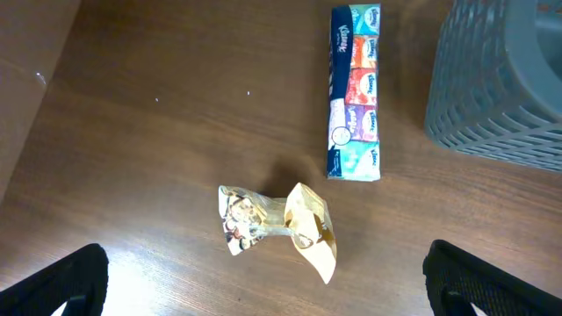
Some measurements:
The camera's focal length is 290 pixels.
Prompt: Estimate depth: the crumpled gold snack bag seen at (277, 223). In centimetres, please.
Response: 39.3

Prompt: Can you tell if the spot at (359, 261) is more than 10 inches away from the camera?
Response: Yes.

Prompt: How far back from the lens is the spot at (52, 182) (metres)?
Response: 0.500

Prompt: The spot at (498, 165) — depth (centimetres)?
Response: 43.2

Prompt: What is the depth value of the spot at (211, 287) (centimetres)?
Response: 44.5

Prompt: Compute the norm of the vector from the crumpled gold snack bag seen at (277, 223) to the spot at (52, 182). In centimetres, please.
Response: 41.8

